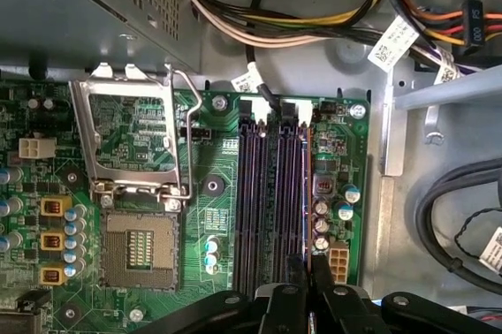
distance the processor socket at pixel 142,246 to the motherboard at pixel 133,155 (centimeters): 5
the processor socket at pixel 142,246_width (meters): 0.04
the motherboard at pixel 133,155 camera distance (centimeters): 18
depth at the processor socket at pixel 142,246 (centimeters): 19
